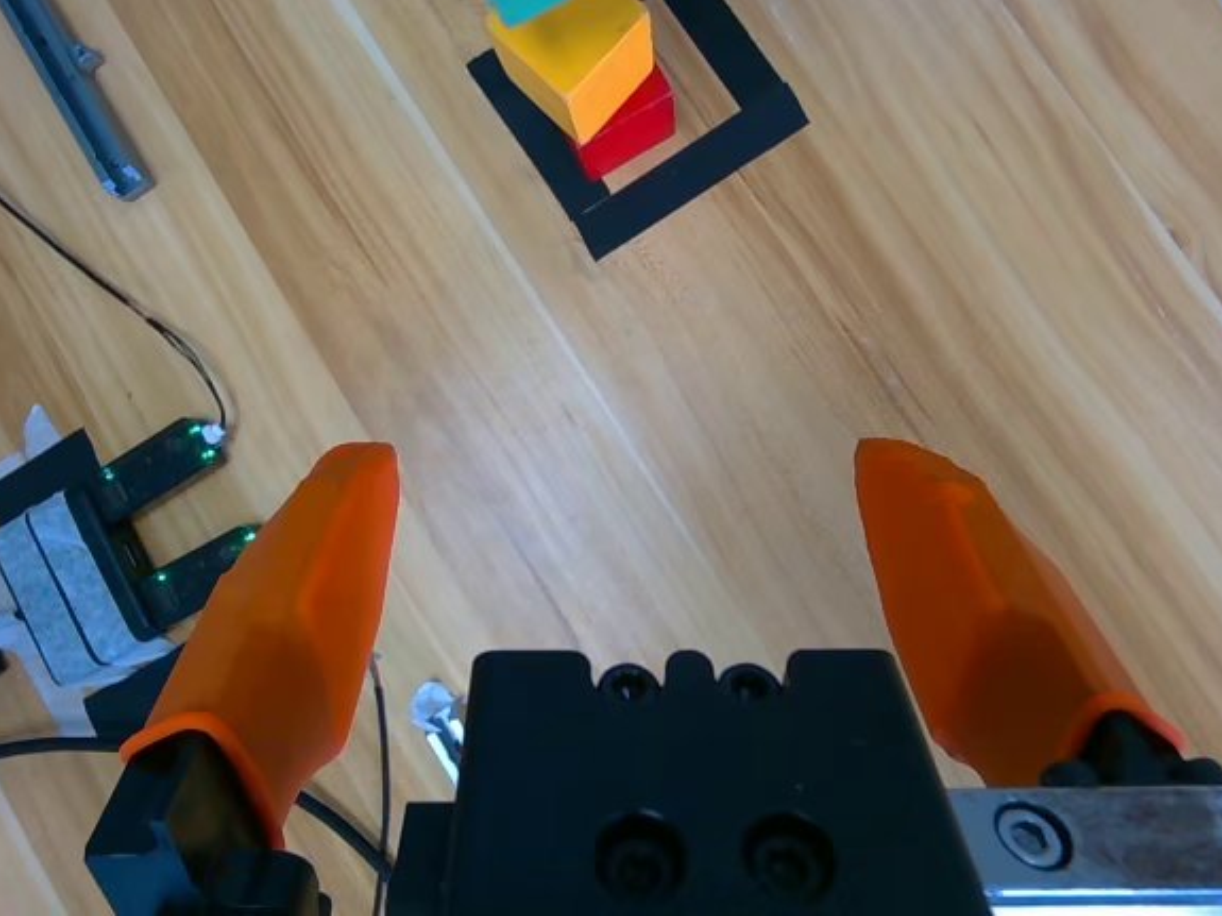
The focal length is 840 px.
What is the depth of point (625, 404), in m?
0.34
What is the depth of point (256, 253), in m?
0.36
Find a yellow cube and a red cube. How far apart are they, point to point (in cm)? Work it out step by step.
Yellow cube: pixel (579, 60), depth ~ 26.2 cm
Red cube: pixel (645, 120), depth ~ 31.1 cm
Difference across the image ~ 2.4 cm
Depth difference = 31.1 - 26.2 = 4.9 cm
Total distance = sqrt(difference across the image**2 + depth difference**2) = sqrt(2.4**2 + 4.9**2) = 5.5 cm
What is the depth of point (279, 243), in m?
0.36
